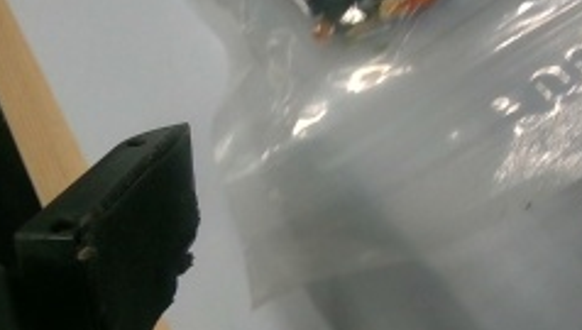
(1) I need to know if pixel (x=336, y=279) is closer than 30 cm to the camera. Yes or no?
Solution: Yes
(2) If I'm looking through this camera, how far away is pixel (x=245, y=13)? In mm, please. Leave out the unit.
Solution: 153
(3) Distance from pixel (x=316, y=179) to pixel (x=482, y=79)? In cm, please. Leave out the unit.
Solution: 4.7
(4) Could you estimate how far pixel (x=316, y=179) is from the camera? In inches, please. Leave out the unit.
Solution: 5.3
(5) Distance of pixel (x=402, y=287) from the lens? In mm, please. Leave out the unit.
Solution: 120
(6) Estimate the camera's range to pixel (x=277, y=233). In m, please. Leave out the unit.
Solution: 0.137
